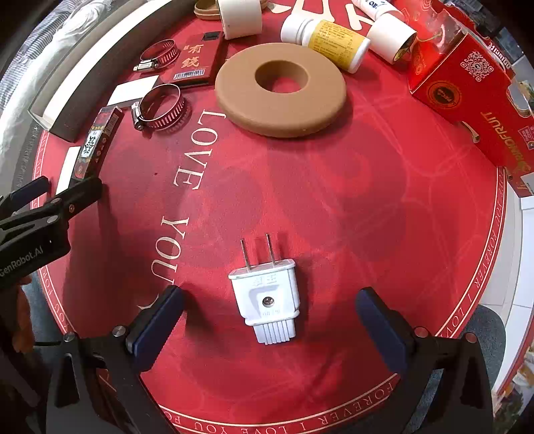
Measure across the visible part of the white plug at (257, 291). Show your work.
Actual span ≈ 2.6 cm
Edges: (235, 296), (296, 283)
Span in the image = √((296 - 235)² + (296 - 283)²) = 62 px
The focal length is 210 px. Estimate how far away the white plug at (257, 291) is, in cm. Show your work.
Distance from the camera = focal length × actual span / span in the image = 210 × 2.6 / 62 = 8.8 cm
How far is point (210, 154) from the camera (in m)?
0.103
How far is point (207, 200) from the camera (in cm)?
10.1
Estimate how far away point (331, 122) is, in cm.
10.0
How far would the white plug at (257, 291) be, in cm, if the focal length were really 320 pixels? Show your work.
Distance from the camera = focal length × actual span / span in the image = 320 × 2.6 / 62 = 13.4 cm
